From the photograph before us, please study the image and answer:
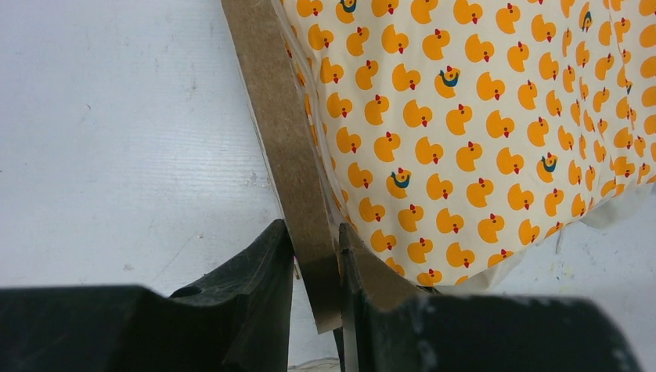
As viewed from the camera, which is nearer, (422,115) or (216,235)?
(422,115)

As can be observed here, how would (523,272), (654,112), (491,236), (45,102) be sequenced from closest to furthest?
(491,236) → (654,112) → (45,102) → (523,272)

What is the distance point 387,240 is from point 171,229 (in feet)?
0.708

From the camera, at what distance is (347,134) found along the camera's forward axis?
21.7 cm

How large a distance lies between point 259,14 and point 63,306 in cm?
9.0

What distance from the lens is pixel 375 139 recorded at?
0.706 feet

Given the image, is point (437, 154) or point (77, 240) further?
point (77, 240)

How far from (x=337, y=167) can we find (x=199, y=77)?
0.643ft

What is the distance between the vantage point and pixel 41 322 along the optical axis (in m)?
0.031

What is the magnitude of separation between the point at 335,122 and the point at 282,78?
0.117 meters

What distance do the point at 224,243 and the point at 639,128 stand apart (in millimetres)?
361

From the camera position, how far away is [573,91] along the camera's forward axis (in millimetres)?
217

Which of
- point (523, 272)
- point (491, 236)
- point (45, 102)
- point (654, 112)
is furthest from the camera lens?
point (523, 272)

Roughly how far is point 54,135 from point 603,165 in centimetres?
45.5

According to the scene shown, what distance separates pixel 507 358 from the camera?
0.095 feet

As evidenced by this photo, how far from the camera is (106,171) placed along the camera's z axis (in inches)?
12.40

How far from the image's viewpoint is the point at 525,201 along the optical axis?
0.207 metres

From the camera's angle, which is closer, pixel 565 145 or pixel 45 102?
pixel 565 145

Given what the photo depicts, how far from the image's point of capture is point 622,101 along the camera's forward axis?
24.5 cm

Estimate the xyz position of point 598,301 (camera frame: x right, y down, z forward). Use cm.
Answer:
(32.5, 13.8, 40.0)

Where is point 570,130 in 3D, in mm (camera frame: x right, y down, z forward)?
(153, -35, 212)

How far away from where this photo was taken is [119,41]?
1.046 feet

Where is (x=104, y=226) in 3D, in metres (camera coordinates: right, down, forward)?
(-0.209, 0.038, 0.314)
